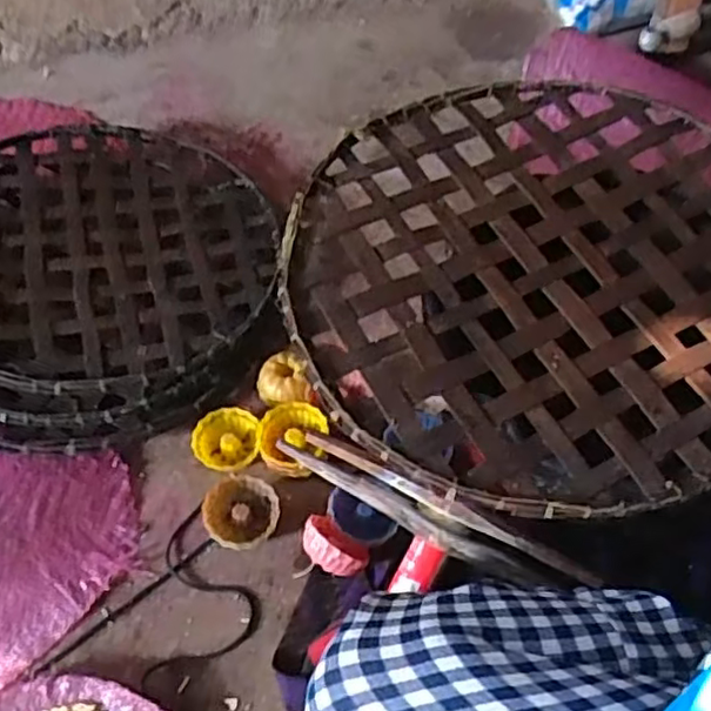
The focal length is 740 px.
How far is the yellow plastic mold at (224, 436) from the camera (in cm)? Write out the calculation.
Endpoints: (190, 440), (258, 440)
Actual span ≈ 6.3 cm
Span in pixels = 258 − 190 = 68 px
Depth = focal length × actual span ÷ span in pixels = 740 × 6.3 ÷ 68 = 68.6 cm
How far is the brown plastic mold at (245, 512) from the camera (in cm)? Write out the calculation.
Endpoints: (200, 512), (281, 512)
Actual span ≈ 7.1 cm
Span in pixels = 281 − 200 = 81 px
Depth = focal length × actual span ÷ span in pixels = 740 × 7.1 ÷ 81 = 64.9 cm
